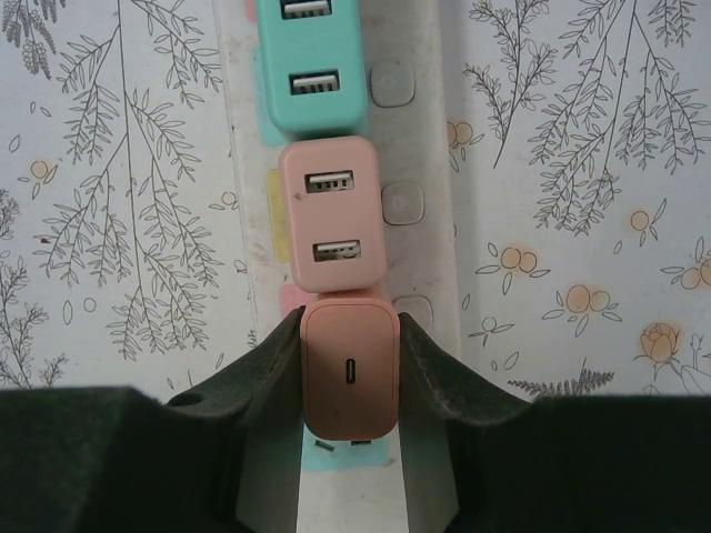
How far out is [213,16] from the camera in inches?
7.03

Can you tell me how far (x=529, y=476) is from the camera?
42 mm

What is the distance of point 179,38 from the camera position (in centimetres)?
18.0

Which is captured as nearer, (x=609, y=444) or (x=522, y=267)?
(x=609, y=444)

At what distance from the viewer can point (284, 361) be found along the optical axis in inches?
3.92

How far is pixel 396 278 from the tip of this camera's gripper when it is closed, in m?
0.024

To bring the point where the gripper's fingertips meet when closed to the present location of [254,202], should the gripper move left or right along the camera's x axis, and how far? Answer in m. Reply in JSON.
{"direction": "left", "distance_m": 0.034}

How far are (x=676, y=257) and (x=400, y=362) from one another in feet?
0.498

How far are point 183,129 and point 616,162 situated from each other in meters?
0.187

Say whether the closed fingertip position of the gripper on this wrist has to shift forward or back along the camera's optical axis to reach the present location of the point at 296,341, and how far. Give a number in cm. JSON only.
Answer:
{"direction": "back", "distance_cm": 3.3}

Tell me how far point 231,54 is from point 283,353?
0.354ft

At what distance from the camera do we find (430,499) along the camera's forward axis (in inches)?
3.14

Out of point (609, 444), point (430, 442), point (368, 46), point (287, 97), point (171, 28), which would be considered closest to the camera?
point (609, 444)

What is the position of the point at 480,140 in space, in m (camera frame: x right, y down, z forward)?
(0.052, -0.053, 0.186)

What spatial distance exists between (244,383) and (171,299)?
13.0cm

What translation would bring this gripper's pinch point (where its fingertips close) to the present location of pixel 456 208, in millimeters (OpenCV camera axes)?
(45, -44, 42)

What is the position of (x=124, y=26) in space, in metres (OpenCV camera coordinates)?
(-0.096, -0.099, 0.179)

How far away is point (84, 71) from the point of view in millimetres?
182

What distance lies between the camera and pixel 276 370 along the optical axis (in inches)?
3.68

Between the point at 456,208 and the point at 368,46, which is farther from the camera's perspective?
the point at 456,208

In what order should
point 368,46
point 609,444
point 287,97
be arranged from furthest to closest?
point 368,46 → point 287,97 → point 609,444

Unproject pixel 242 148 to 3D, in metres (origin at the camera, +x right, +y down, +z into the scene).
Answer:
(-0.040, -0.041, 0.152)

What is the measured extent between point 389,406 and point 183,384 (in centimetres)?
12.3

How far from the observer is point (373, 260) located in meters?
0.115

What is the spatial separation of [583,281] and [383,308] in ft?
0.405

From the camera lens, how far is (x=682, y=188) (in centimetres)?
18.9

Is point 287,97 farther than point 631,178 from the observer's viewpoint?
No
